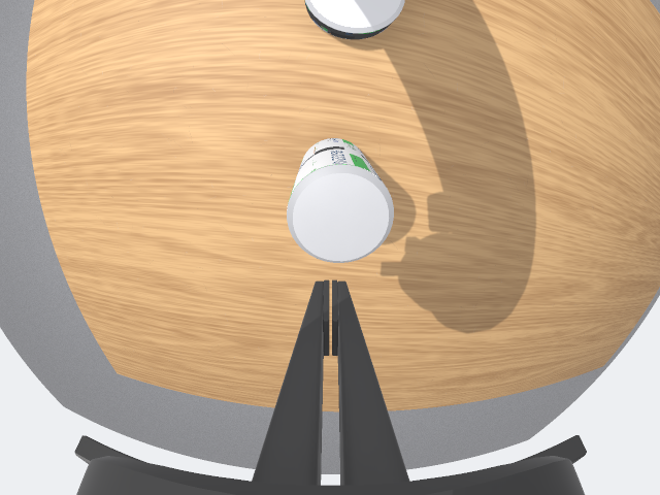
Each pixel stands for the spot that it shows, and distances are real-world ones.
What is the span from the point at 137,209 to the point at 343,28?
29.9cm

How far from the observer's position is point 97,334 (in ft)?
1.330

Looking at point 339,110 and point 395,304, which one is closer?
point 339,110

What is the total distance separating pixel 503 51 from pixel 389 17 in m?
0.140

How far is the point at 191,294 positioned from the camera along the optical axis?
34.7 centimetres

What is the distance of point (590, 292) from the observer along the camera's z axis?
381 millimetres

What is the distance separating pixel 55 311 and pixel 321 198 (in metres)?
2.754

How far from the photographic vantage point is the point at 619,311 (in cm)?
43.4

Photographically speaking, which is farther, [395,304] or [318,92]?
[395,304]

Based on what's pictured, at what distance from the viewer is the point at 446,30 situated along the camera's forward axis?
0.640 feet

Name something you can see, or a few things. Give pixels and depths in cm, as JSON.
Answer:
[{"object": "can", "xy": [338, 203], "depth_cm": 15.9}]

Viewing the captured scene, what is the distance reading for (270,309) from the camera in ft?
1.185

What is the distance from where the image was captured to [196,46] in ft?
0.651

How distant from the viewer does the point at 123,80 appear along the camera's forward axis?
8.02 inches

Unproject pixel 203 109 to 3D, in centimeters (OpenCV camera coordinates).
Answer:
(-12.5, -13.7, 23.2)

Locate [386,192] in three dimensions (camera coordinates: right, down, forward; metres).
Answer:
(0.033, -0.032, 0.158)

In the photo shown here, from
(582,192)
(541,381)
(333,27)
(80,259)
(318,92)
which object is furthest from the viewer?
(541,381)

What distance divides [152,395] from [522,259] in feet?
9.653
